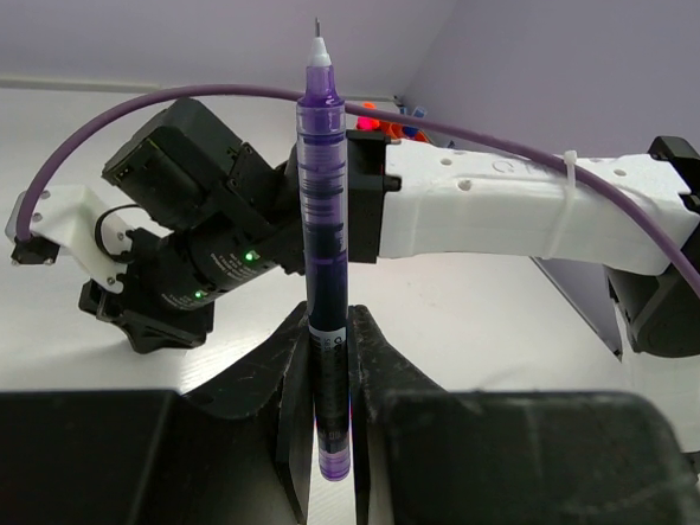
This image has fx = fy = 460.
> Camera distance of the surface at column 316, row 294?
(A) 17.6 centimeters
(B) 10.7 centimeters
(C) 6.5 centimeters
B
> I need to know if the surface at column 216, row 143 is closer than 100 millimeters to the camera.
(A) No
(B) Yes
A
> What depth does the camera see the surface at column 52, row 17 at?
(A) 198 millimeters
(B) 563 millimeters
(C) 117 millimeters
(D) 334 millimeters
B
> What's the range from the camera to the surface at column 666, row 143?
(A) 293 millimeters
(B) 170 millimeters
A
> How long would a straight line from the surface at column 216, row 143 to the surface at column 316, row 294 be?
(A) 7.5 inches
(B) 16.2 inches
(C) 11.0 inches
A
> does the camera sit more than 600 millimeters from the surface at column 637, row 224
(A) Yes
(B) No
B
